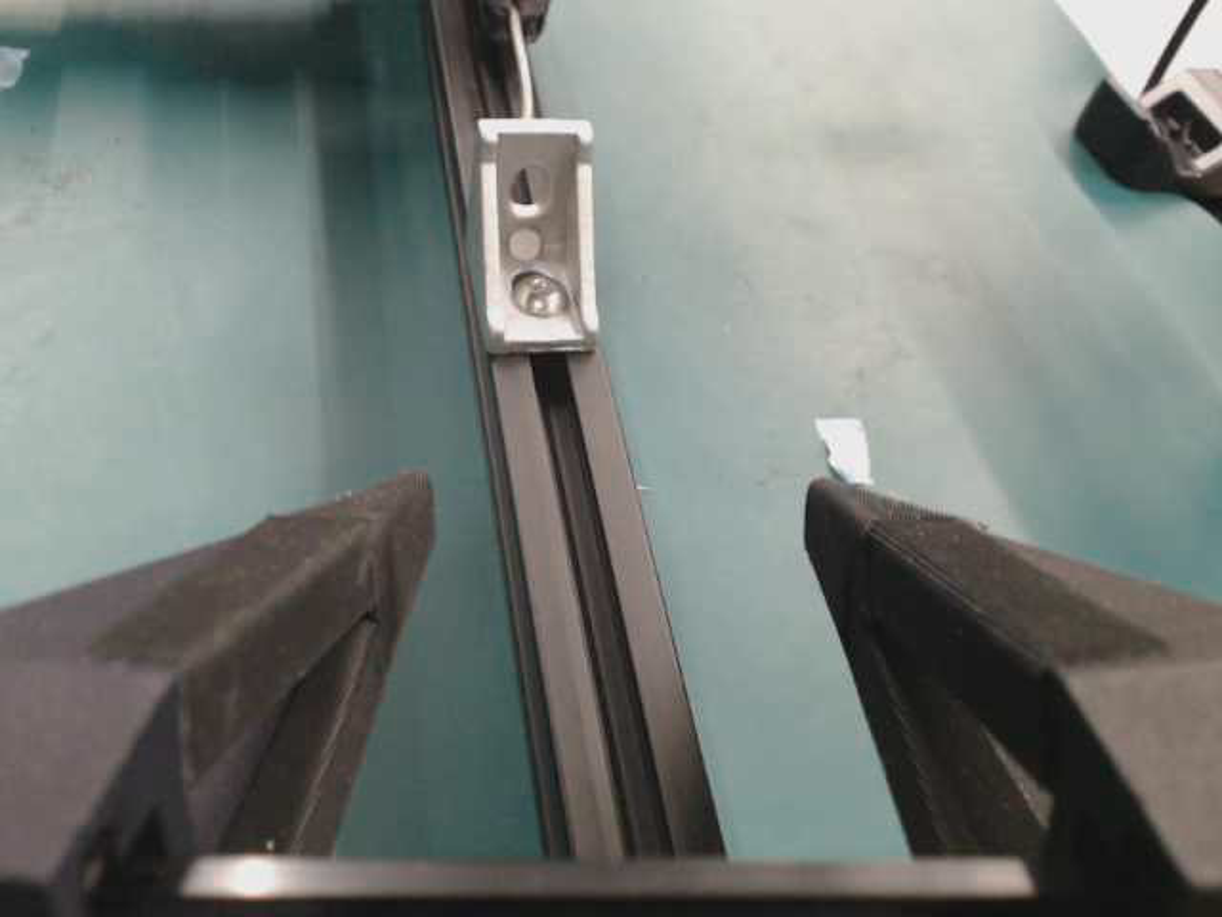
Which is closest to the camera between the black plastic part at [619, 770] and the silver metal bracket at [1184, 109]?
Going with the black plastic part.
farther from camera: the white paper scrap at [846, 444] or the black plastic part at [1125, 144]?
Probably the black plastic part.
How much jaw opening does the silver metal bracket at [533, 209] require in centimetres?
2cm wide.
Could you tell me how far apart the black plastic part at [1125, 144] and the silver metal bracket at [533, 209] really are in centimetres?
~20cm
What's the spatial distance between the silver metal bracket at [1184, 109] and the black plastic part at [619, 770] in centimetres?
It comes to 29cm.
